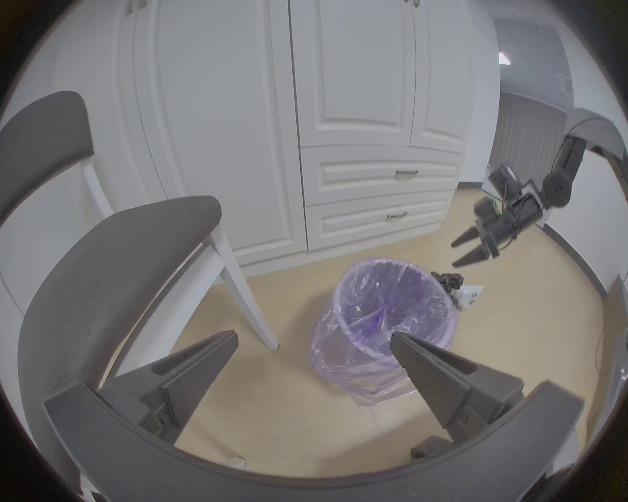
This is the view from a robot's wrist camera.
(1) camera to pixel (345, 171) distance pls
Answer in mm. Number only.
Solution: 497
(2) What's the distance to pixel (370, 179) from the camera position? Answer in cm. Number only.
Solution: 53.7
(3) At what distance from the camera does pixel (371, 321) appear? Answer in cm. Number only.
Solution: 32.6
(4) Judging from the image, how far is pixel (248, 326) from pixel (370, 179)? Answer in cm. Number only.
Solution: 63.8
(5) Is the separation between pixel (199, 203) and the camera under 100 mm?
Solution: nope
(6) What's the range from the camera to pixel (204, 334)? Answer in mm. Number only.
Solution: 477
